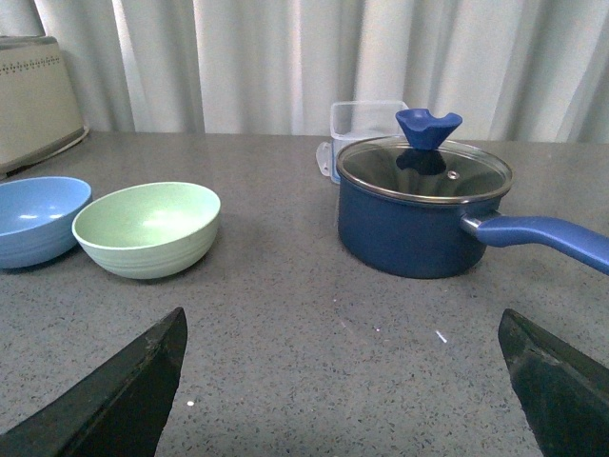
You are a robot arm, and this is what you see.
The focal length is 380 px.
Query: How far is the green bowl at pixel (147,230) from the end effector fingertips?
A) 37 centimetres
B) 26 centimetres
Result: A)
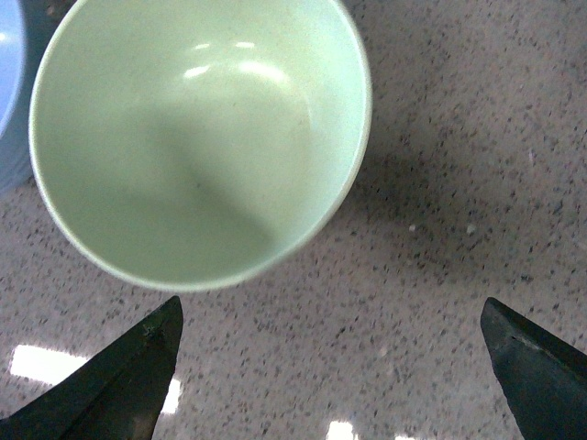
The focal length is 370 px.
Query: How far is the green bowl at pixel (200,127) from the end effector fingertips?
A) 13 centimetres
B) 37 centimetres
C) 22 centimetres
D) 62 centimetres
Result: A)
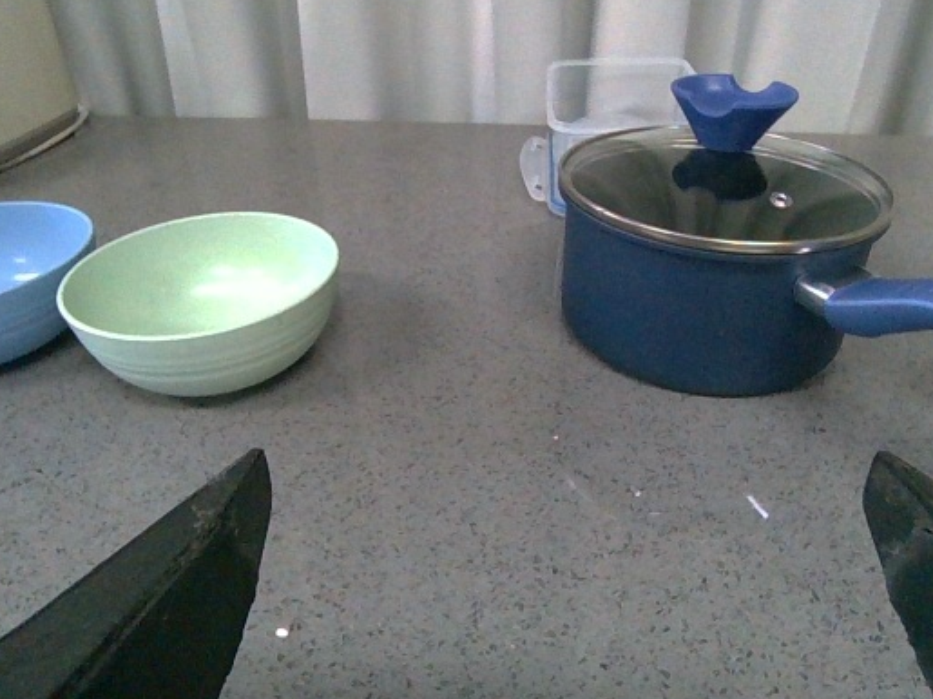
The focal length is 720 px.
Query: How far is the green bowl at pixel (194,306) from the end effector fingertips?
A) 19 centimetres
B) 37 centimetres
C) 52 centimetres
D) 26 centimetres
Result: B)
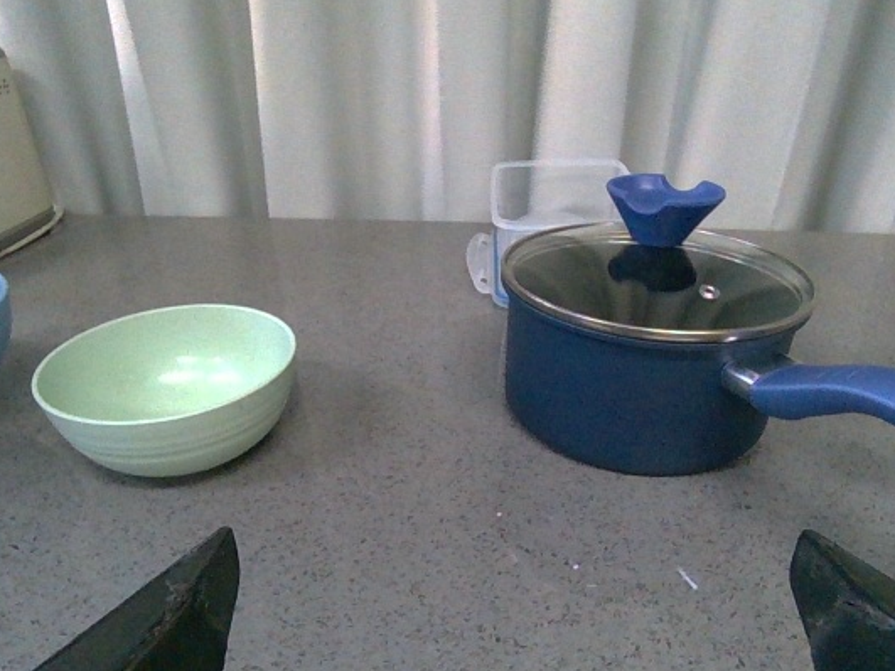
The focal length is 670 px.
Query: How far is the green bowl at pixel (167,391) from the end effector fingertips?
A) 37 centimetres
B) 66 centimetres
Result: A)
